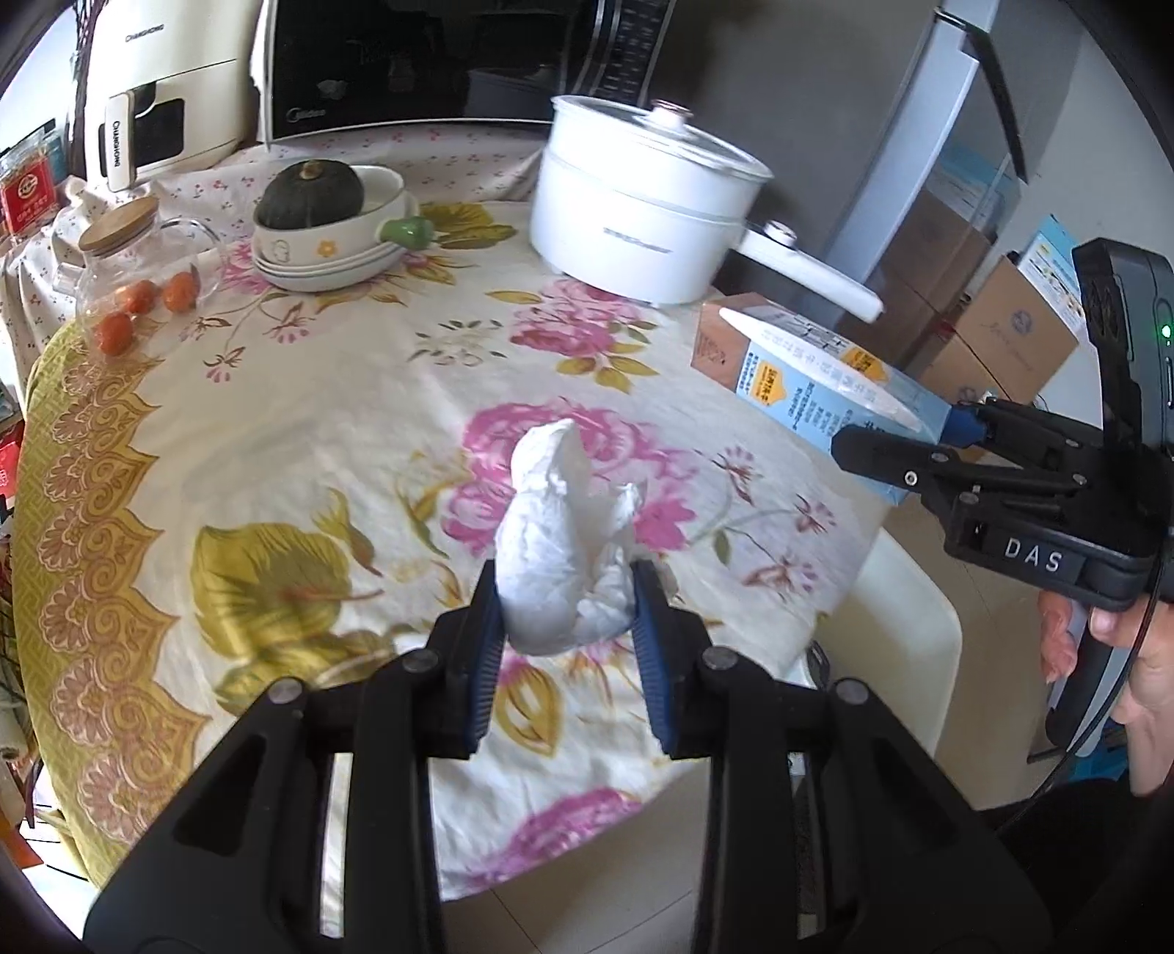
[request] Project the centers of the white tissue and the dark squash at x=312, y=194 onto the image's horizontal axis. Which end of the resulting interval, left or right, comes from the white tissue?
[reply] right
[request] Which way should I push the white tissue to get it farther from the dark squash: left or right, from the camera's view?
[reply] right
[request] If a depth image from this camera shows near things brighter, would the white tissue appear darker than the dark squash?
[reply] no
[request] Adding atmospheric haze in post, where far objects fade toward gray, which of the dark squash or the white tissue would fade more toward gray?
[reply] the dark squash
